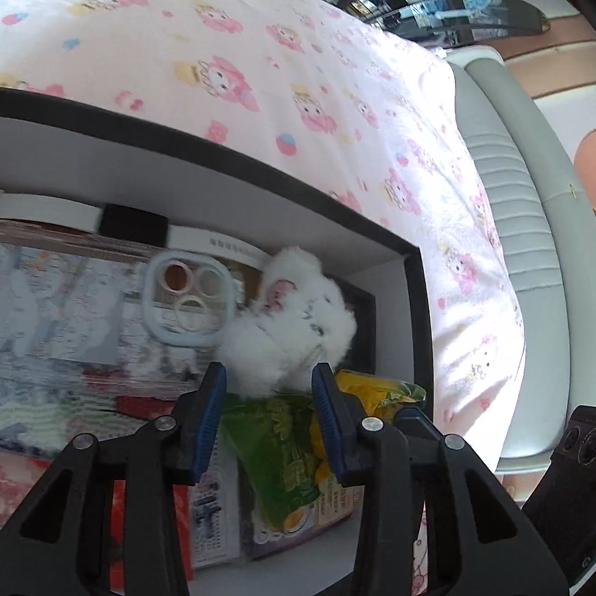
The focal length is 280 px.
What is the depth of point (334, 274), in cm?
25.0
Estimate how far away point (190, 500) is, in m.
0.125
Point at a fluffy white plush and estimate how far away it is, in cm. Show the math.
Pixel: (292, 317)
Endpoints: (250, 308), (334, 366)
Span in pixels = √((334 - 250)² + (366 - 308)²) = 102 px
Real span ≈ 5.5 cm
Depth = focal length × real span / span in pixels = 280 × 5.5 / 102 = 15.1 cm
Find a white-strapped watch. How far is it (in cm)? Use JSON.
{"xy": [131, 225], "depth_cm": 13.8}
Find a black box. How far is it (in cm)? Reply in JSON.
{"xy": [177, 138], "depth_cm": 9.5}
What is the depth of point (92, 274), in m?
0.117
